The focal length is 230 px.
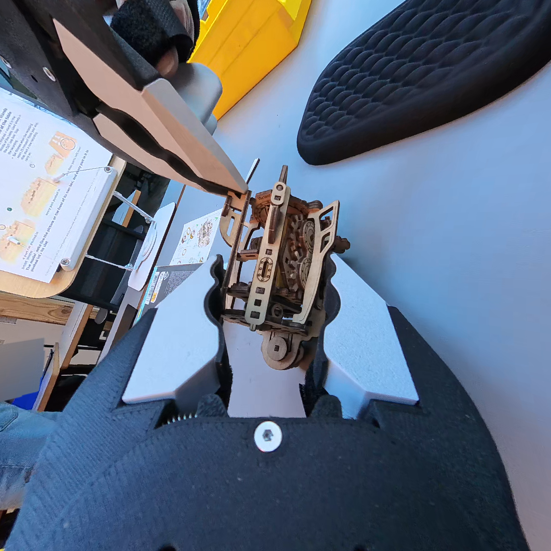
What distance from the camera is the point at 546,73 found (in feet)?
0.395

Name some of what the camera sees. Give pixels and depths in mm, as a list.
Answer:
- wooden model (277, 268): 121 mm
- stand (69, 277): 430 mm
- yellow bin (253, 38): 350 mm

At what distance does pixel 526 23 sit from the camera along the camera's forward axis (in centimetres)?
11.7

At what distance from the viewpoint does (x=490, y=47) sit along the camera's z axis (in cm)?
12.6

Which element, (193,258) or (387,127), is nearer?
(387,127)

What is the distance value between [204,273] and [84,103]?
13.0 cm

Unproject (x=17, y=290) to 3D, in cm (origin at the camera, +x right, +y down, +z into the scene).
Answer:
(-44.6, 2.7, 40.0)

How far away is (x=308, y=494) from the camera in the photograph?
0.042m

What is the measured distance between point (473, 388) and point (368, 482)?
0.092 metres

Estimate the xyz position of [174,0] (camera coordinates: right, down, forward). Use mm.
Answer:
(-60, -165, 139)

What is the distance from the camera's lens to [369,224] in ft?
0.544

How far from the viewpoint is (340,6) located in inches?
11.79

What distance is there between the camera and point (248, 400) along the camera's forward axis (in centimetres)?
19.2

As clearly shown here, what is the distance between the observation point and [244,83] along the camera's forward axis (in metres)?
0.428

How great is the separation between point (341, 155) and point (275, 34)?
0.947ft

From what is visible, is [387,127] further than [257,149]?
No

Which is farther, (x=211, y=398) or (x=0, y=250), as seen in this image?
(x=0, y=250)

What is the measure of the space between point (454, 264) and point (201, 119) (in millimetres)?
159
